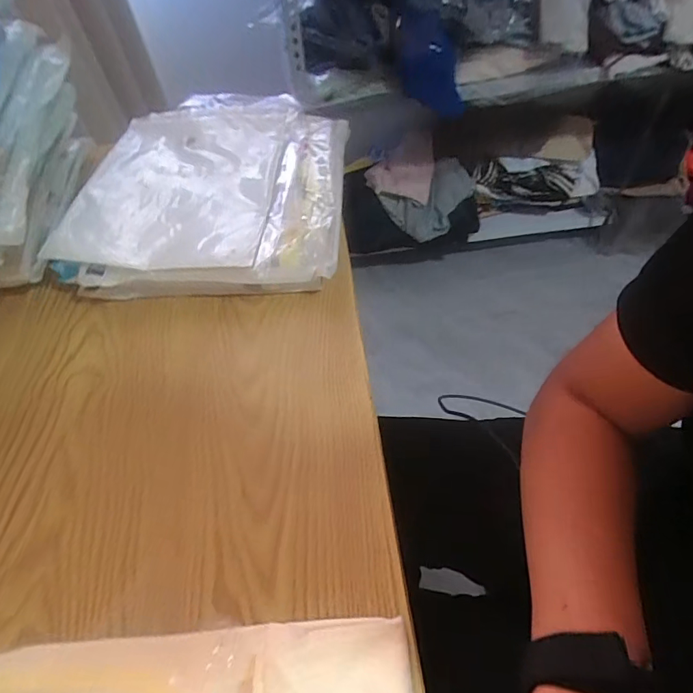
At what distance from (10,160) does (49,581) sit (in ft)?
1.282

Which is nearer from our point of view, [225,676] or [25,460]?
[225,676]

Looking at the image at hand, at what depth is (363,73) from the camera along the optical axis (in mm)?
983

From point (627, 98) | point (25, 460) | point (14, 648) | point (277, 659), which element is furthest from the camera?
point (627, 98)

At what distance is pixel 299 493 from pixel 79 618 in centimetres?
17.0

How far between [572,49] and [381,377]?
3.026ft

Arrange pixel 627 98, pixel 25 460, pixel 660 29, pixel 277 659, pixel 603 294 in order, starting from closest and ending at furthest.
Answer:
1. pixel 277 659
2. pixel 25 460
3. pixel 660 29
4. pixel 627 98
5. pixel 603 294

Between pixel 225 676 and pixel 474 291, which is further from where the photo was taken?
pixel 474 291

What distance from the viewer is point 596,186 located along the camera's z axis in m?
1.371

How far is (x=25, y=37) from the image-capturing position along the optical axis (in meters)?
0.518

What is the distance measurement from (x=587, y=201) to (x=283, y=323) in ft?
4.309

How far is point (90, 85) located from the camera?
3.161 ft

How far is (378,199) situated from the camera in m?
1.310

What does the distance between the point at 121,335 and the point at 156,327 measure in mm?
36

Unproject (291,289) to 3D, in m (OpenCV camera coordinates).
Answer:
(-0.059, -0.061, 0.478)

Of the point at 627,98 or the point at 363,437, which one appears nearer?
the point at 363,437

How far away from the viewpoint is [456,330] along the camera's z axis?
131.8 centimetres

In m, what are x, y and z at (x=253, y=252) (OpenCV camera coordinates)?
(-0.096, -0.097, 0.461)

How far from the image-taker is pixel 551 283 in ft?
4.895

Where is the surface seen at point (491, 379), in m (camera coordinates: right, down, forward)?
(0.414, 0.095, 1.276)

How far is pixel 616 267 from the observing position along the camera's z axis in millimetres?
1471

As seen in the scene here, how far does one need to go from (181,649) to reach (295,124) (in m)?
0.588

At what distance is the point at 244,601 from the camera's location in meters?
0.311
